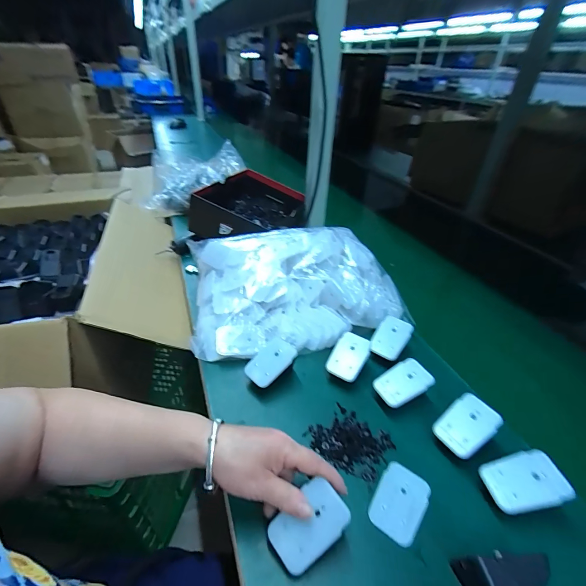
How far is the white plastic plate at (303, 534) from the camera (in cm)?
27.8
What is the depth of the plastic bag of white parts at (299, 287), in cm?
55.8
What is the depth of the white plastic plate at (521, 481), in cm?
31.6
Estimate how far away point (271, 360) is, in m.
0.430
